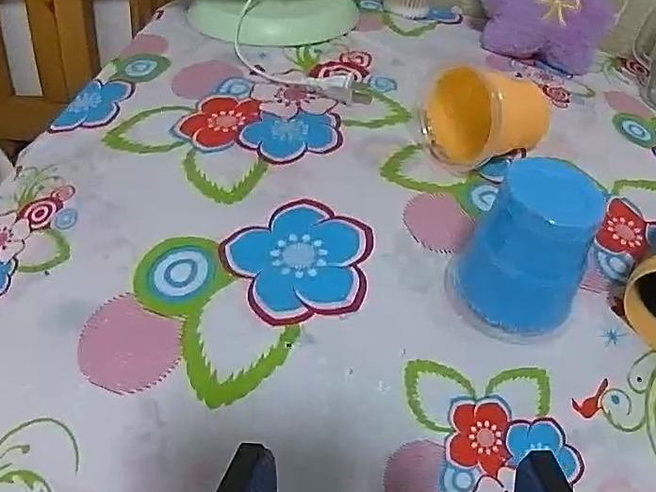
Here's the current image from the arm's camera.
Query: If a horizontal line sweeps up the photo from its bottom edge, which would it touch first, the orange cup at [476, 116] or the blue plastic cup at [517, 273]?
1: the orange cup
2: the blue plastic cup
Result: 2
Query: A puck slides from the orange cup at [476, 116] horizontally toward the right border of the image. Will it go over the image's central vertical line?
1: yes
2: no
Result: 2
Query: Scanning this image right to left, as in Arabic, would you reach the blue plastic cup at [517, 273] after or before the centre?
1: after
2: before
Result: 2
